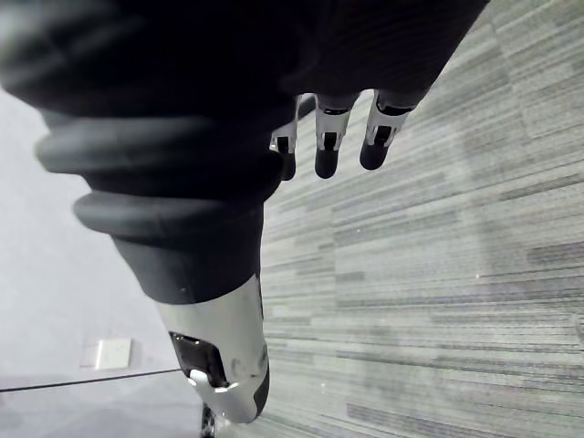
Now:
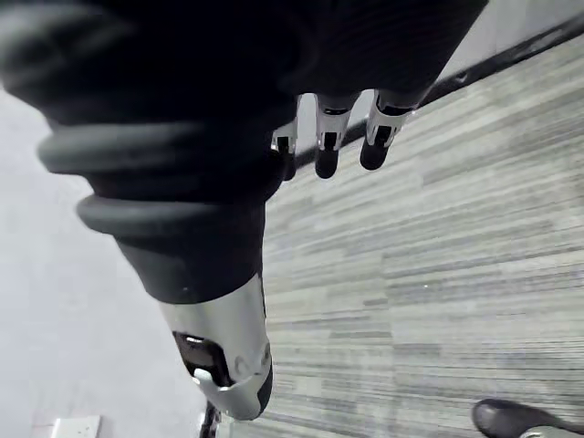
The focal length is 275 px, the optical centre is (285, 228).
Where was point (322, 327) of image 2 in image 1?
[290, 268]
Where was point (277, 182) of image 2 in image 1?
on the gripper
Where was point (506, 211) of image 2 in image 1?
[416, 169]
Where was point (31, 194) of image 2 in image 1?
[55, 180]
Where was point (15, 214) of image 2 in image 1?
[46, 197]
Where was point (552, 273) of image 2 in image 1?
[439, 215]
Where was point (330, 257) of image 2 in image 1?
[296, 214]
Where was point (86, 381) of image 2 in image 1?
[117, 314]
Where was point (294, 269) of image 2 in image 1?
[271, 225]
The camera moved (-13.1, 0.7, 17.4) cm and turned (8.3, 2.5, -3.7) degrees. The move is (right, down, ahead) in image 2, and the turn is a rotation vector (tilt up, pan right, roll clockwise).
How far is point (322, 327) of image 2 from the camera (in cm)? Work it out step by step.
Match in image 1: (290, 268)
Lens distortion: small
Without the rotation = (290, 268) rotated by (-8.3, -2.5, 3.7) degrees = (274, 310)
Shift in x = 274 − 322 = -48 px
Pixels from centre = 274 − 285 = -11 px
Depth = (focal length × move right − pixels from centre × move ahead) ÷ shift = (275 × (-13.1) − (-11) × 17.4) ÷ (-48) = (-3602.5 − (-191.4)) ÷ (-48) = -3411.1 ÷ (-48) = 71.1 cm
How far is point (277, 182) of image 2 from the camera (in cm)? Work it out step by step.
Match in image 1: it moves with the camera, so can't triangulate
Depth ≈ 6.9 cm
